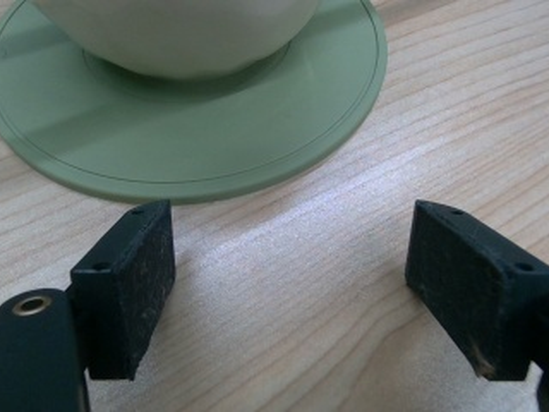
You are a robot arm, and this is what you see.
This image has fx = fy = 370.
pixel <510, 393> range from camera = 0.09 meters
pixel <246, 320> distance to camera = 0.10 meters
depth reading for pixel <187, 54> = 0.11 meters
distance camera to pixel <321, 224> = 0.11 meters
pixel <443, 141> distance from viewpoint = 0.13 meters
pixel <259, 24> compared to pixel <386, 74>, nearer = pixel <259, 24>
